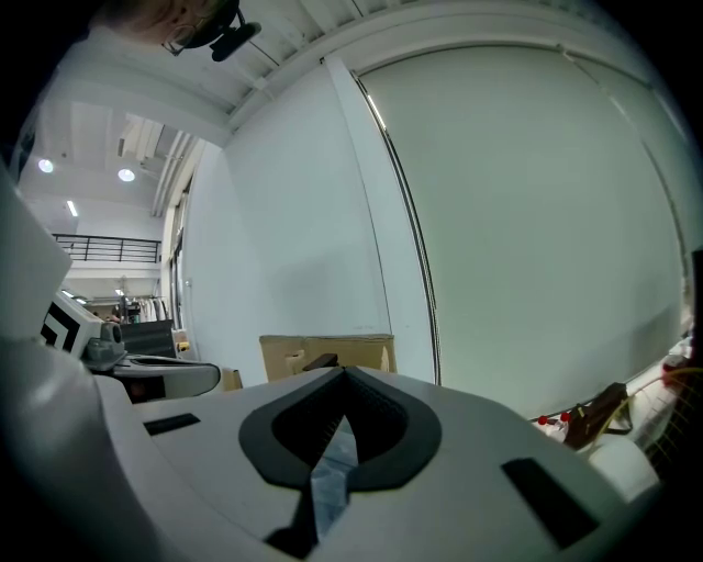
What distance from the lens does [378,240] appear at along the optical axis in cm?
44.9

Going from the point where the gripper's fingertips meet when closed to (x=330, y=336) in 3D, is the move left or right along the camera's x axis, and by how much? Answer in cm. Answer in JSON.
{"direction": "left", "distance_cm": 6.0}

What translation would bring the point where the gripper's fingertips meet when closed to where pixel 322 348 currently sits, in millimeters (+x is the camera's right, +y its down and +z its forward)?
(-85, 164, 408)

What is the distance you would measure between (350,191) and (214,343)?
4.563 feet

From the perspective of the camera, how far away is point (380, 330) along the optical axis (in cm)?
45.7

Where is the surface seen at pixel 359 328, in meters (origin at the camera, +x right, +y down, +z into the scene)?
(0.027, 0.144, 0.496)

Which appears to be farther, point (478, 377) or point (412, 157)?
point (412, 157)

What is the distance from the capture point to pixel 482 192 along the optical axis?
46.1cm

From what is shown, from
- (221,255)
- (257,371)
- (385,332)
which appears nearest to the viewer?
(385,332)

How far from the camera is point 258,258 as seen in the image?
2.392 ft

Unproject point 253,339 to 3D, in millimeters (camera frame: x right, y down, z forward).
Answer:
(-502, 299, 758)

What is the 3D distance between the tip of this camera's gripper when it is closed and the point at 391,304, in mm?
342

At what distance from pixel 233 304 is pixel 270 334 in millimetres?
376

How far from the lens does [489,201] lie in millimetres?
453

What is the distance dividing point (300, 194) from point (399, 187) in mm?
401

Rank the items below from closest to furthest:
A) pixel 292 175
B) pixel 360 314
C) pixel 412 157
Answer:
pixel 360 314, pixel 412 157, pixel 292 175

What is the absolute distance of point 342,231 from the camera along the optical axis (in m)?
0.533

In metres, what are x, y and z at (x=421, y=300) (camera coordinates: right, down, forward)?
(0.176, 0.046, 0.395)

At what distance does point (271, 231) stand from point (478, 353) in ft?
3.152

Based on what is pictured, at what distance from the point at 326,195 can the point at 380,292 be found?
0.397 meters

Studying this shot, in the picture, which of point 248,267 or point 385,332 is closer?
point 385,332

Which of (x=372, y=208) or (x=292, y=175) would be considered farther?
(x=292, y=175)

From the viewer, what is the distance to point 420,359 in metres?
0.387

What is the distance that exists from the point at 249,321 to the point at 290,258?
1.402 ft

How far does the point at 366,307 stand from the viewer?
19.24 inches

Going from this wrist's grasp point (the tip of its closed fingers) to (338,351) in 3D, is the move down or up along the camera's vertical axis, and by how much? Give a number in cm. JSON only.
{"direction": "down", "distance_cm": 16.0}

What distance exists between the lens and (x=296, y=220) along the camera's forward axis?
0.625 metres
